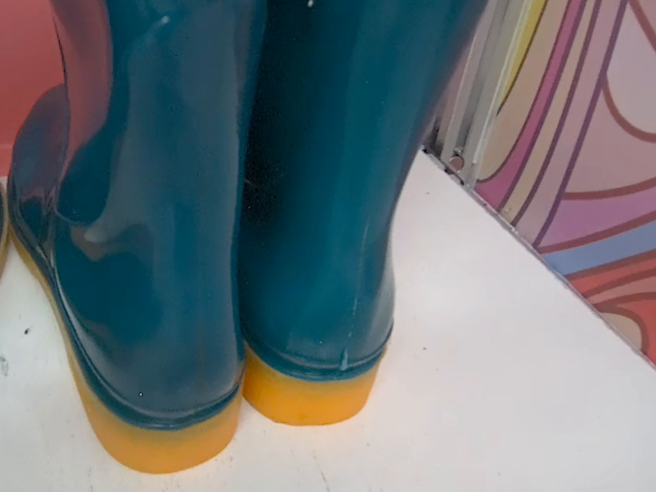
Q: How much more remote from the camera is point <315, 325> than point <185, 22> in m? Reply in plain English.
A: Roughly 0.085 m farther from the camera.
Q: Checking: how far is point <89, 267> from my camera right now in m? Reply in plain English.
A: Approximately 0.170 m.
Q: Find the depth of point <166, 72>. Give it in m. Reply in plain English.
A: I'd estimate 0.127 m.
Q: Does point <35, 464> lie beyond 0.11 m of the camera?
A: Yes
